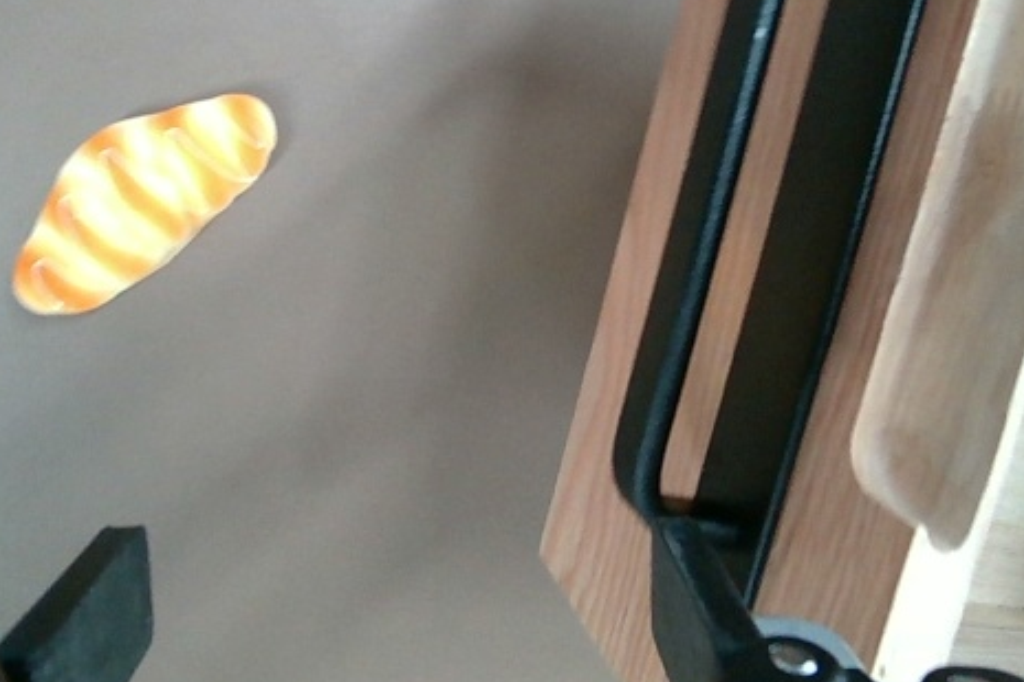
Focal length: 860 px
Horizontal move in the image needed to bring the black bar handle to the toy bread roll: left.
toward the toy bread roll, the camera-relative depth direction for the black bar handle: farther
